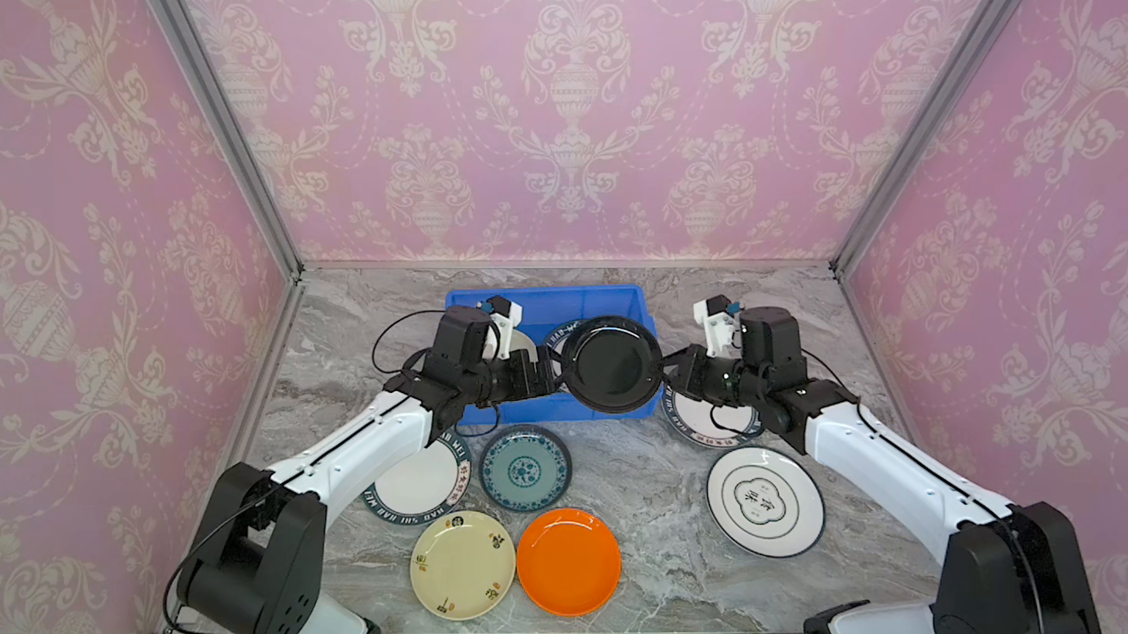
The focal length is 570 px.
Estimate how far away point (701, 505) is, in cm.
90.2
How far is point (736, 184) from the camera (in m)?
1.12
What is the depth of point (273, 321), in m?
1.21
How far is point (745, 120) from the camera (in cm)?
100.3
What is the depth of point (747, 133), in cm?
103.1
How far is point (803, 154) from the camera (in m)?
1.06
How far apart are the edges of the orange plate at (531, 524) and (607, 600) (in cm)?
14.8
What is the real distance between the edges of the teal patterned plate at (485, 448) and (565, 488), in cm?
14.7
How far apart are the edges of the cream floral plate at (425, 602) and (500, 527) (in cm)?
14.5
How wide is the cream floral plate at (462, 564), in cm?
15.6
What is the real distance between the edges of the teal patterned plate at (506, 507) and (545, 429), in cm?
14.2
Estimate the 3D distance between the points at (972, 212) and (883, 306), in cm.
28.0
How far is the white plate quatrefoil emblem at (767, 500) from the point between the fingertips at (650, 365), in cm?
29.2
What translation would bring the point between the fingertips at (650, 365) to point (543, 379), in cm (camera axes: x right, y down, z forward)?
-16.1, 1.1, -9.1
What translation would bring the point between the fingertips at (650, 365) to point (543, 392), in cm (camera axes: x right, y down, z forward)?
-16.1, 2.9, -9.1
